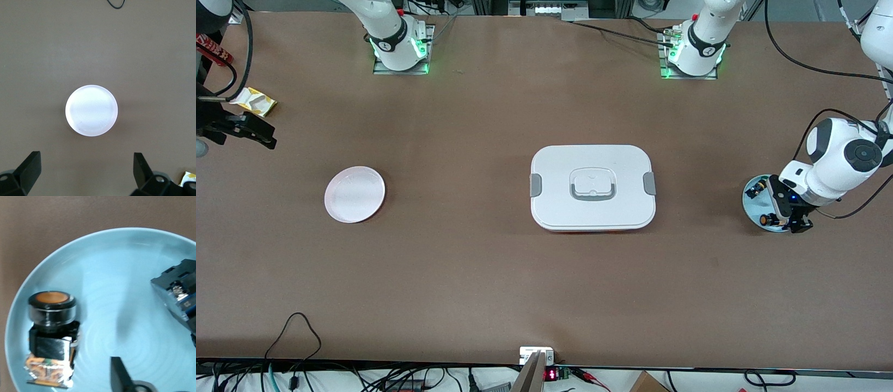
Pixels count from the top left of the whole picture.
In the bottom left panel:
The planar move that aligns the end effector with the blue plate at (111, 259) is 1.7 inches right and 3.2 inches up.
